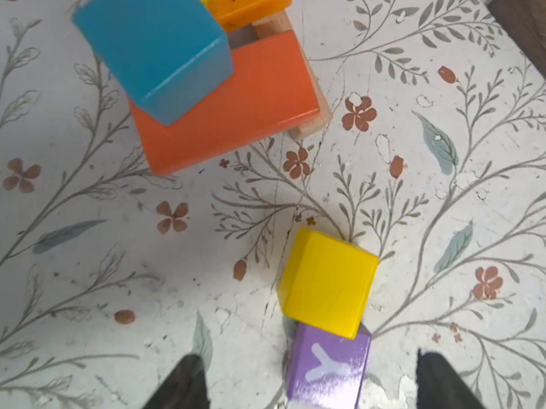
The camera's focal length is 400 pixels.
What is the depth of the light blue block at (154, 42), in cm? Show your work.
Real size ≈ 2.9 cm
Endpoints: (113, 75), (204, 5)
Size in pixels = √((204 - 113)² + (75 - 5)²) = 115 px
Distance = focal length · real size / size in pixels = 400 · 2.9 / 115 = 10.1 cm
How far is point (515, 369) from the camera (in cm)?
18.8
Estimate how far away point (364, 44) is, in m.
0.192
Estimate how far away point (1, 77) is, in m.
0.169
